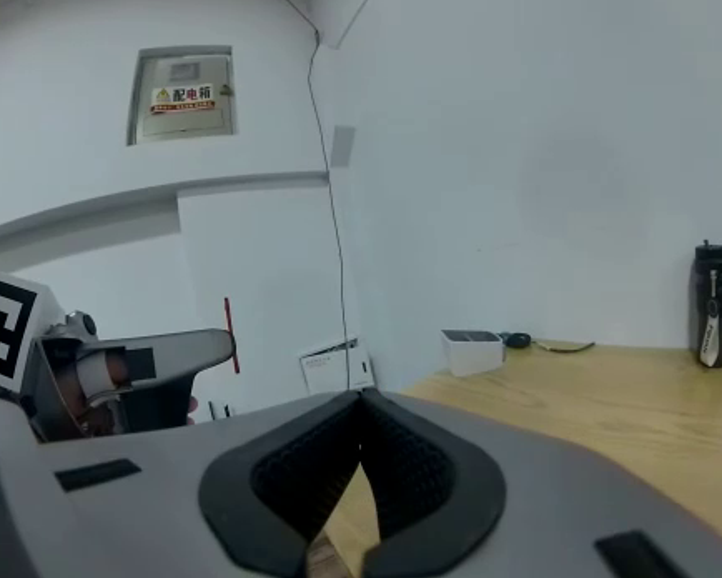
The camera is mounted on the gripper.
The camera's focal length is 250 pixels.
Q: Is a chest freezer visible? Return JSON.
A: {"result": false}
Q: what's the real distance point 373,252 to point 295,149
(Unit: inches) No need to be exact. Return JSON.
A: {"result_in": 22}
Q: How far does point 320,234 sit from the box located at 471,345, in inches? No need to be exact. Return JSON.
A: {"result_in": 31}
